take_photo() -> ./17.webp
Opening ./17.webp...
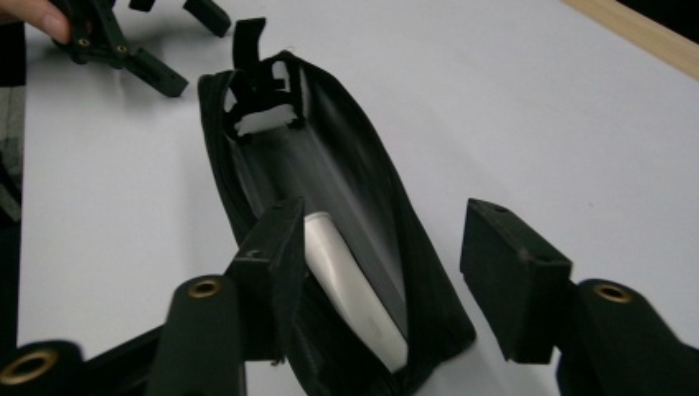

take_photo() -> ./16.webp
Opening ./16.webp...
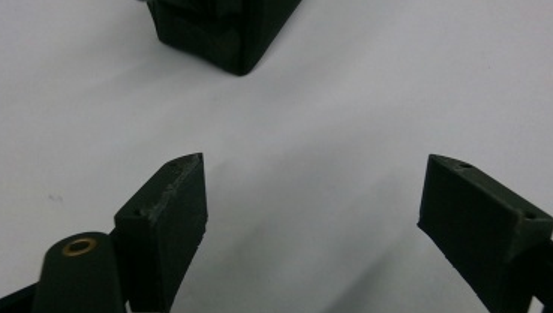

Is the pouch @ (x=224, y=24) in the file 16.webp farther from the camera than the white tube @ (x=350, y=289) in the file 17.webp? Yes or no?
No.
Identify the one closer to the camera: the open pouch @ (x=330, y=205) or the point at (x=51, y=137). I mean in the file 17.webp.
The open pouch @ (x=330, y=205).
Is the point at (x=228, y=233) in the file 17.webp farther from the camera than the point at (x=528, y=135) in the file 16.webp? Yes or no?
Yes.
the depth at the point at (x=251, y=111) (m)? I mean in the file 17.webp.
0.251 metres.
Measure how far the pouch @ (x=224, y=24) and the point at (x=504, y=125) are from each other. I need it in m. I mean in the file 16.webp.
0.138 metres.
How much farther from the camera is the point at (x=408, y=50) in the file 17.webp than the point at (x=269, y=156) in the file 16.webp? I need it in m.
0.188 metres.
